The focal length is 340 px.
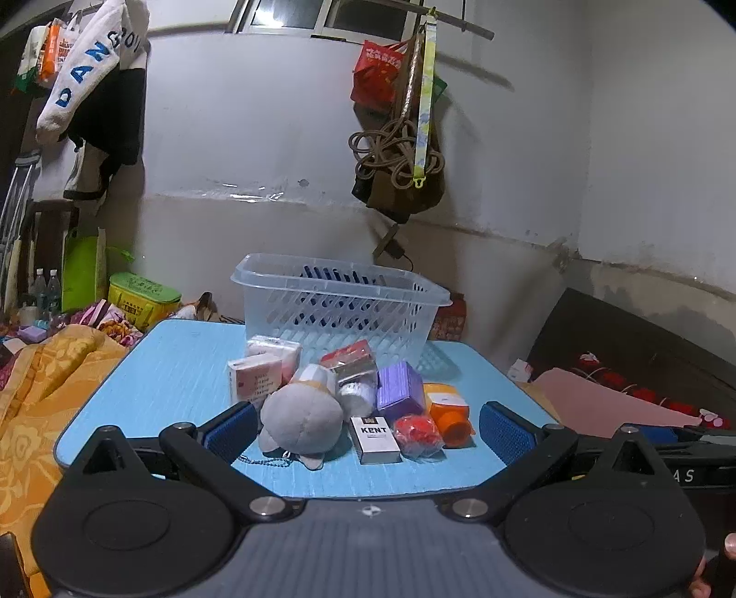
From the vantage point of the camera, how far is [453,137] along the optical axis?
43.90 inches

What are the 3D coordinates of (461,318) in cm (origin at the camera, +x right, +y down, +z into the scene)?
(36.2, -2.3, 128.4)

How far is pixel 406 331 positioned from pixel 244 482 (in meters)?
0.39

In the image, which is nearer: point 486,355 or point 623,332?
point 623,332

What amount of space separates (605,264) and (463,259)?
2.007ft

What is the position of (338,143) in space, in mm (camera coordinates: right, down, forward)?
(-100, -631, 1075)

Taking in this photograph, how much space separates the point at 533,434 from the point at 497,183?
4.341 ft

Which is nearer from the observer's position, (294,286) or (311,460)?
(311,460)

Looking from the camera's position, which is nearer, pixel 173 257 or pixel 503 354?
pixel 173 257

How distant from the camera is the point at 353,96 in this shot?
0.96 meters

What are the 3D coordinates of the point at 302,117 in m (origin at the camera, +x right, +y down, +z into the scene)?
(-0.223, -0.721, 1.025)

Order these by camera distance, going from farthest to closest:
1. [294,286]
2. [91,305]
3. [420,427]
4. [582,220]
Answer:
[582,220], [91,305], [294,286], [420,427]

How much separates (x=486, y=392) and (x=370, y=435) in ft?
0.77

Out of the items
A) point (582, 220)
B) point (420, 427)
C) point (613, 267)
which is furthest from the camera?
point (582, 220)

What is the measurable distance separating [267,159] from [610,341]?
4.491 ft

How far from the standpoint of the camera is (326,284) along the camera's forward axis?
387 millimetres

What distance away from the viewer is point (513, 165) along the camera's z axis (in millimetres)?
1173

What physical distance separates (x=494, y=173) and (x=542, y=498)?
136.1 centimetres

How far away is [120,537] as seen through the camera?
3.9 centimetres

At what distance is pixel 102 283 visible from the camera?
0.94 m

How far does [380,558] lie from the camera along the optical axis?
0.151 feet

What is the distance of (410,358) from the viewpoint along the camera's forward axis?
46.8 centimetres

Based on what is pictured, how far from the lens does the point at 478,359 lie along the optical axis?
1.938 ft
